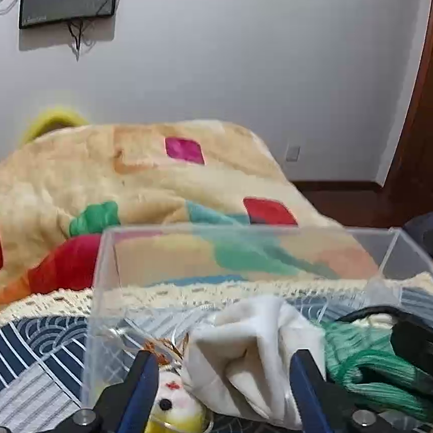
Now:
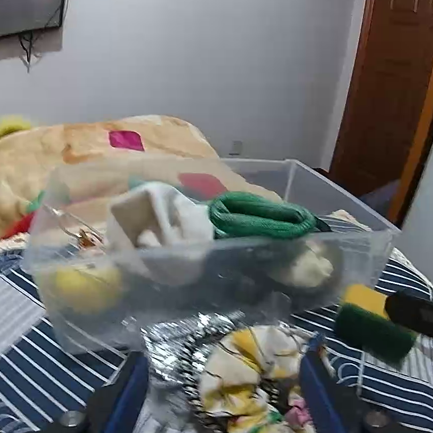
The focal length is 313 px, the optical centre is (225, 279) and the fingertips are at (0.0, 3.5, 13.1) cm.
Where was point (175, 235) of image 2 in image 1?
[281, 383]
